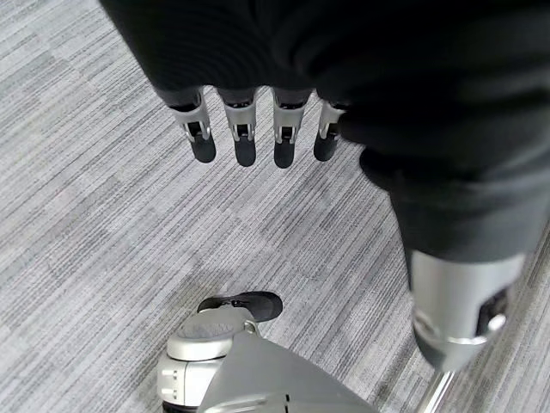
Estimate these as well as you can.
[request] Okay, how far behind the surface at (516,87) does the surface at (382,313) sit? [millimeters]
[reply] About 626 mm.
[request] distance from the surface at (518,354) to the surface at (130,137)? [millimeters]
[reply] About 1163 mm.
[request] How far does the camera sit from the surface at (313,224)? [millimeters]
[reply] About 674 mm.
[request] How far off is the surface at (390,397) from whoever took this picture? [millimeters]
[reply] About 640 mm.
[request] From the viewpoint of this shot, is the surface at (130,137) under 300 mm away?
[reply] No.
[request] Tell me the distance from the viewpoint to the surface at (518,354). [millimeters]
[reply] About 738 mm.
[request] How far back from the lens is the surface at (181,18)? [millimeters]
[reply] About 54 mm.
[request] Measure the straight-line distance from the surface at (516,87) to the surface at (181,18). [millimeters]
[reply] About 64 mm.
